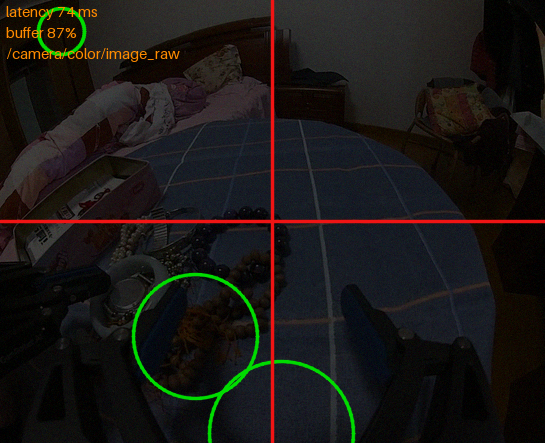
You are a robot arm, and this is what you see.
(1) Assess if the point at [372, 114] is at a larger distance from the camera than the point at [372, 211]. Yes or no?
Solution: Yes.
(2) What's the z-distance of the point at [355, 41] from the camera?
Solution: About 1.329m.
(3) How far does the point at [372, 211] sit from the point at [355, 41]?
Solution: About 1.929m.
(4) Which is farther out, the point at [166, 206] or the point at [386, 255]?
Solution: The point at [166, 206].
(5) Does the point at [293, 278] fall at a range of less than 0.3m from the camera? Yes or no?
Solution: Yes.
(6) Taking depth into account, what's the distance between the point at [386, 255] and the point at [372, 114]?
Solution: About 2.019m.
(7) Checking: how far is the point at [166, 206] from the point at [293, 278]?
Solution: About 0.172m.
